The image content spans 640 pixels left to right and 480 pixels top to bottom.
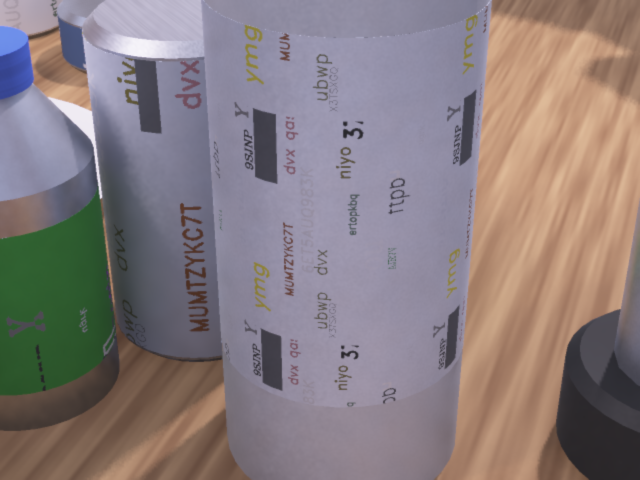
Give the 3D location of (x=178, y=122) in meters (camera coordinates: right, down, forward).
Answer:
(-0.044, -0.037, 0.337)

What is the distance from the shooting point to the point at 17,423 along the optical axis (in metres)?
0.356

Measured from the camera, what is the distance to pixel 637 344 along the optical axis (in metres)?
0.318

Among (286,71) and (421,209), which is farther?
(421,209)

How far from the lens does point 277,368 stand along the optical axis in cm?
30.5

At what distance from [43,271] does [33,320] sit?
0.017 meters

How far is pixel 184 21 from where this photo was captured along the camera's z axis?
1.124 ft

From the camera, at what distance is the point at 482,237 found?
0.466 m

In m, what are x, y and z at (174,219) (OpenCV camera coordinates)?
(-0.048, -0.007, 0.355)

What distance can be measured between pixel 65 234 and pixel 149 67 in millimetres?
58

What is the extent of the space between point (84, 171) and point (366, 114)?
0.112 meters

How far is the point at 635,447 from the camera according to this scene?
0.313 metres

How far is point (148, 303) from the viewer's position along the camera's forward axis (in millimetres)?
376

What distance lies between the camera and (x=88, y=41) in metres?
0.340

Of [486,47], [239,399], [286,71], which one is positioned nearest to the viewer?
[286,71]

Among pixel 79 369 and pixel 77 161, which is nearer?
pixel 77 161

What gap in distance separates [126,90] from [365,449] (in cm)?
13.2

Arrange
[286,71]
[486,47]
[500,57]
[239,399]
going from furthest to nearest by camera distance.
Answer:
[500,57], [239,399], [486,47], [286,71]

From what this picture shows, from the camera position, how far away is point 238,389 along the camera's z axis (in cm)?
32.4

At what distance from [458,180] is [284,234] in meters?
0.048

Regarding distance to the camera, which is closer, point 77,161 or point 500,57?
point 77,161

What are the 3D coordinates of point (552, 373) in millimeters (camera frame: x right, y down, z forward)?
(83, 48, 384)

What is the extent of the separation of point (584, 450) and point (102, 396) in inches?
6.38
